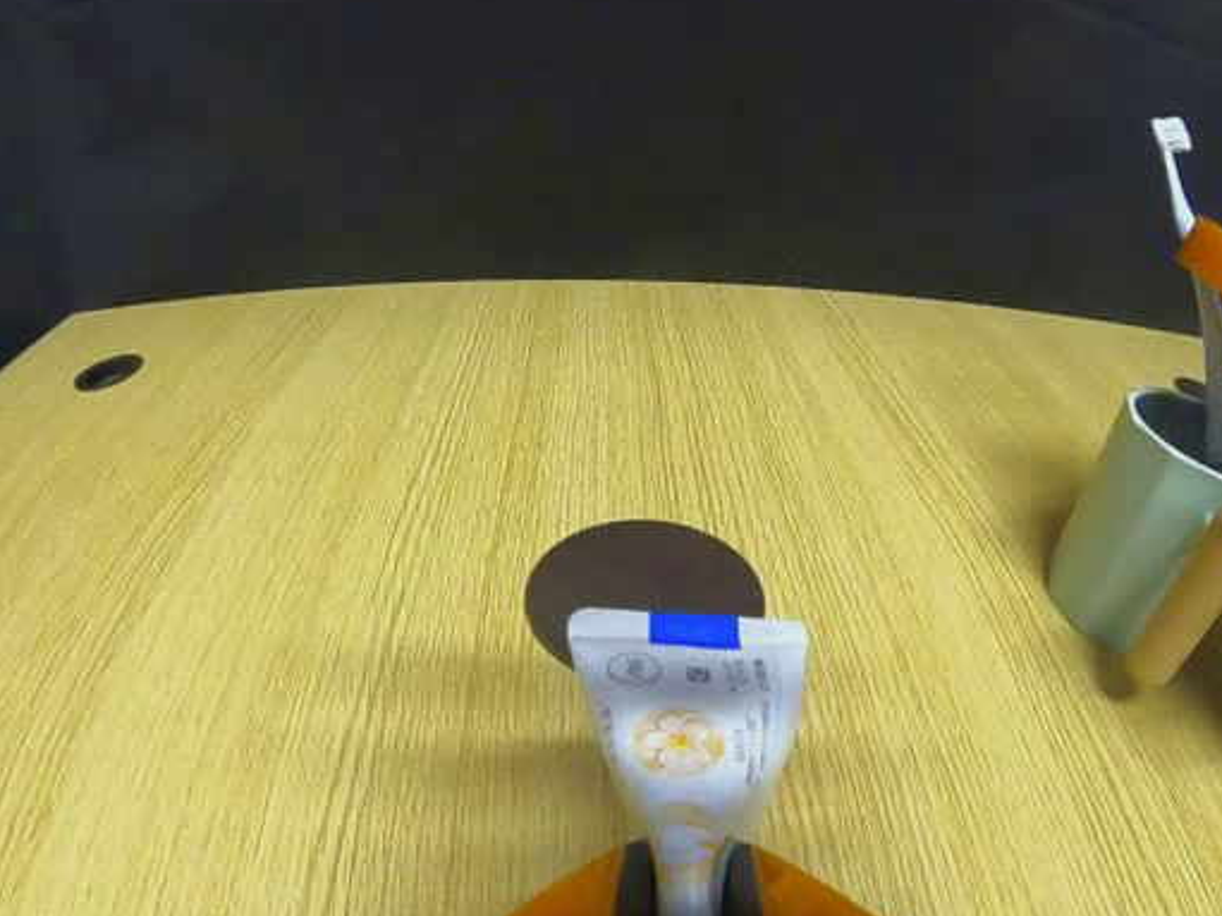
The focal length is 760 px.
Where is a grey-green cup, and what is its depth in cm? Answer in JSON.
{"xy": [1158, 491], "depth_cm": 26.5}
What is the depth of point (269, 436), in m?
0.390
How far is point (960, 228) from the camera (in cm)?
55.0
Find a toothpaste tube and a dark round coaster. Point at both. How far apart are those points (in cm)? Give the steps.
Toothpaste tube: at (692, 678), depth ≈ 13.9 cm
Dark round coaster: at (639, 563), depth ≈ 32.8 cm
Difference across the image ≈ 2.8 cm
Depth difference = 32.8 - 13.9 = 18.9 cm
Distance = √(difference across the image² + depth difference²) = √(2.8² + 18.9²) = 19.1 cm
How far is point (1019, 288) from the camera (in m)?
0.597
